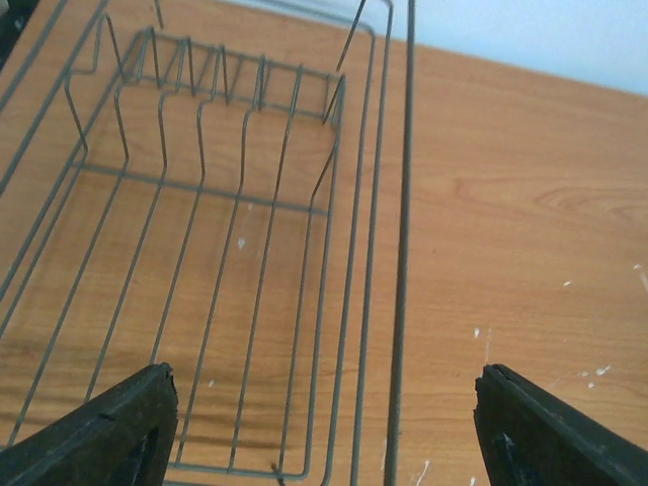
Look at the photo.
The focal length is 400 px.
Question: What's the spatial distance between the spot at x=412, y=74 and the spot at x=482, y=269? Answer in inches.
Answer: 9.0 inches.

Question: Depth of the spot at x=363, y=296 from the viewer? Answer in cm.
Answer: 31.9 centimeters.

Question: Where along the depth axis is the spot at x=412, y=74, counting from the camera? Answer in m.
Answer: 0.435 meters.

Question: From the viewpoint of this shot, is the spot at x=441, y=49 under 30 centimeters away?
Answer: No.

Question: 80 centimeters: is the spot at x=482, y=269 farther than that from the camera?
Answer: No.

